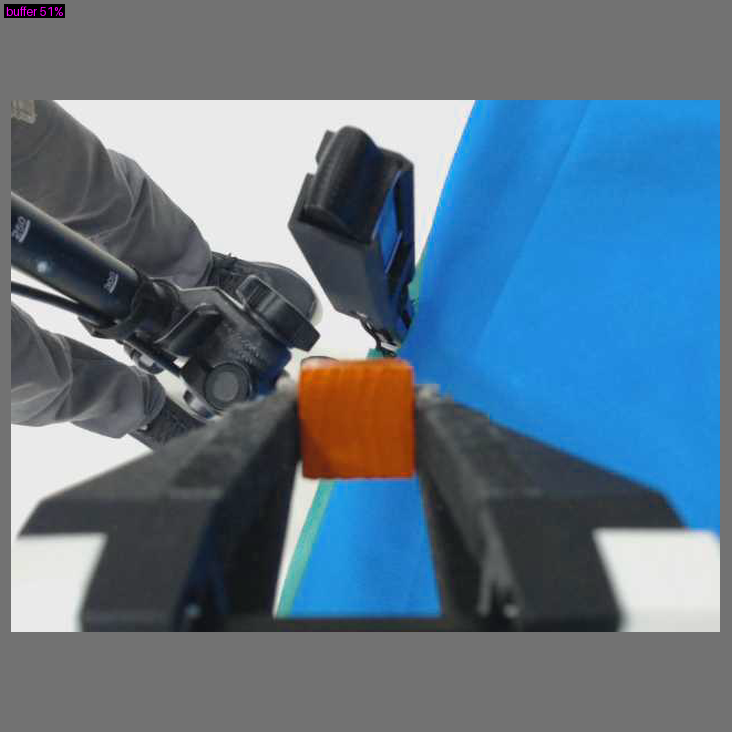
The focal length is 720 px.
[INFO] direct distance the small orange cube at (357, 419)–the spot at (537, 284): 321 millimetres
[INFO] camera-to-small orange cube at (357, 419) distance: 155 millimetres
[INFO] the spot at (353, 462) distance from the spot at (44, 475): 1510 millimetres
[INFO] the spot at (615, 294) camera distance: 440 millimetres
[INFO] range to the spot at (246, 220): 1466 millimetres
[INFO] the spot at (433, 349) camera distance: 447 millimetres
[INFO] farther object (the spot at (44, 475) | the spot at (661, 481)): The spot at (44, 475)
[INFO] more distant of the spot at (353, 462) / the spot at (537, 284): The spot at (537, 284)
